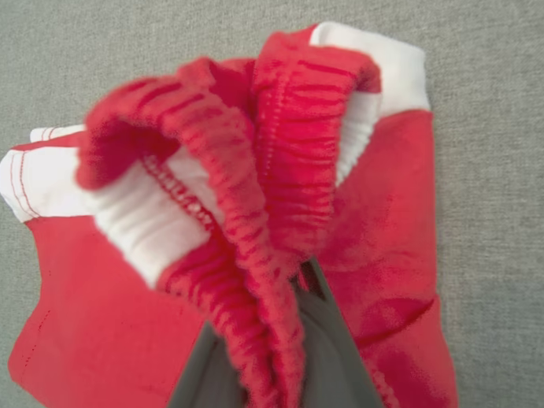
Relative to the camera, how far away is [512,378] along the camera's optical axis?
13.4 cm

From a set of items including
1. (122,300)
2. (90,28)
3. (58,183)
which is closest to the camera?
(122,300)

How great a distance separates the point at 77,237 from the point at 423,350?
17.0cm

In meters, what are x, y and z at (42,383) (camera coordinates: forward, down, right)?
(0.203, 0.098, -0.125)

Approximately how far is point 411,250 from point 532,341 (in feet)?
0.165

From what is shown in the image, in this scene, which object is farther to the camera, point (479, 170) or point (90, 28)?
point (90, 28)

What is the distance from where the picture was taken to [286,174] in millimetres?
84

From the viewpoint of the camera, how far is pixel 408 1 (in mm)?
162

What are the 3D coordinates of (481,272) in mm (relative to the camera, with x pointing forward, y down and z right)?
(140, 25, 75)

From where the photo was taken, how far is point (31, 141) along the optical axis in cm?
23.2

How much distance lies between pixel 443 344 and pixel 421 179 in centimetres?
5.9

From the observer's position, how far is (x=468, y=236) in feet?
0.468

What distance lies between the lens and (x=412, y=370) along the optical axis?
5.19 inches

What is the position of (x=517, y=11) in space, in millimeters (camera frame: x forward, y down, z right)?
(145, -71, 91)

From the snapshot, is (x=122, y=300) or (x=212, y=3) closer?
(x=122, y=300)

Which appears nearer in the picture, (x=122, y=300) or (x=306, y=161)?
(x=306, y=161)

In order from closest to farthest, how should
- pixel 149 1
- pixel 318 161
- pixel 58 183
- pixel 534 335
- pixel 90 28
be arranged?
pixel 318 161, pixel 534 335, pixel 58 183, pixel 149 1, pixel 90 28

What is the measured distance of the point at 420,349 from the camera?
5.30 inches

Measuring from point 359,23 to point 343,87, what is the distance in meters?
0.104

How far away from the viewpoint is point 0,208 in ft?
0.863

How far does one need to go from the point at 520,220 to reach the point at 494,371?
54 millimetres

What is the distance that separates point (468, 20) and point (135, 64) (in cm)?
17.1

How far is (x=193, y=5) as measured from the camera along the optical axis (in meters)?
0.210
